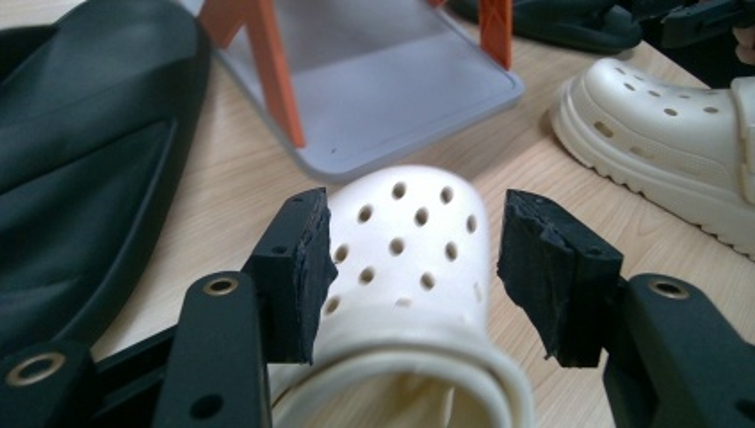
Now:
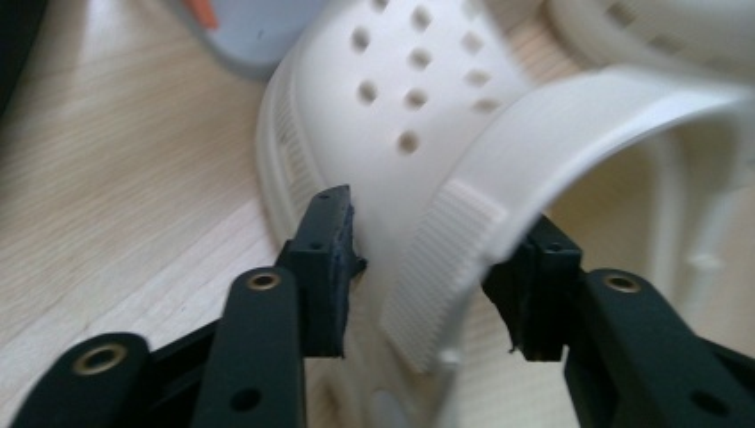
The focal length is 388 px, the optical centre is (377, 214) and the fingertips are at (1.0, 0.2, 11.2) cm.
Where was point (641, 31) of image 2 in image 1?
[621, 141]
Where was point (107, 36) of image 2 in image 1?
[228, 144]
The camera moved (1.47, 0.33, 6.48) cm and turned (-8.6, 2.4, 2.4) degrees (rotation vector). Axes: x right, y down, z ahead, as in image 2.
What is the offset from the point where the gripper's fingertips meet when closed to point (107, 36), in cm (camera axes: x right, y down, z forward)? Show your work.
In image 1: (228, 144)
Lens distortion: small
With the camera's turn undone = (228, 144) rotated by (8.6, -2.4, -2.4) degrees = (199, 87)
Shift in x = 199 - 107 = 92 px
Pixels from centre = 199 - 377 = -178 px
Depth = (focal length × move right - pixels from centre × move ahead) / shift = (388 × 1.47 - (-178) × 6.48) / 92 = (570.36 - (-1153.44)) / 92 = 1723.8 / 92 = 18.7 cm
Right of the camera ≈ -13.2 cm
Down from the camera ≈ -8.7 cm
Offset = (right, down, depth) - fingertips = (-13.2, -8.7, 18.7) - (1.0, 0.2, 11.2) = (-14.2, -8.9, 7.5) cm
Would the fingertips close on that exact spot? no
